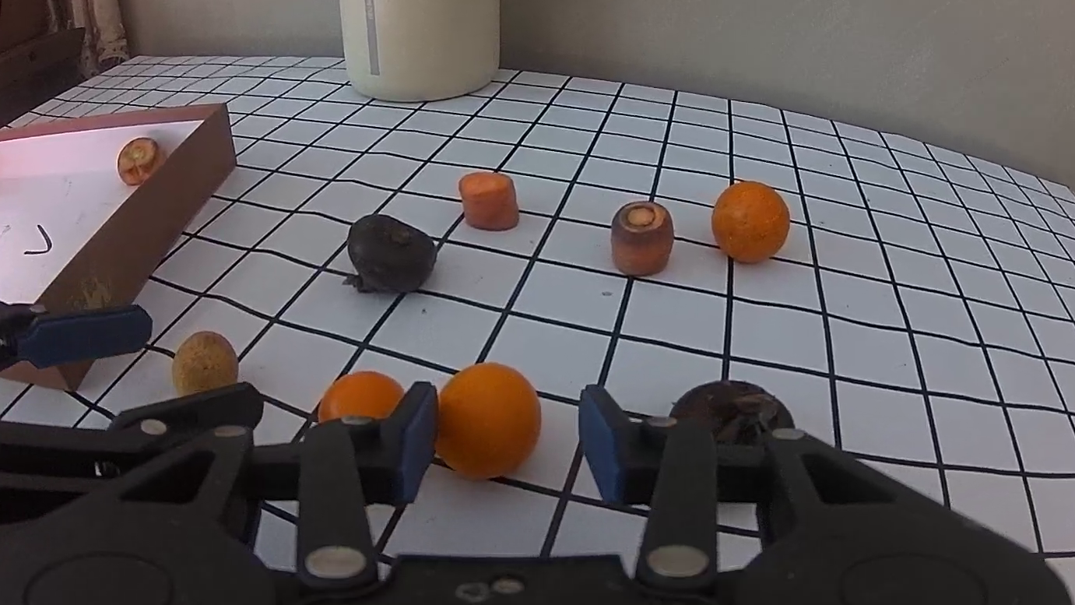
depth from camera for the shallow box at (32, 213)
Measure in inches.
12.3 in
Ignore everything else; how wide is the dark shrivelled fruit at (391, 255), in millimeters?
39 mm
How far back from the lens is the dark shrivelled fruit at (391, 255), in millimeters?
245 mm
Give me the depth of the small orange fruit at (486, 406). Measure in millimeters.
152 mm
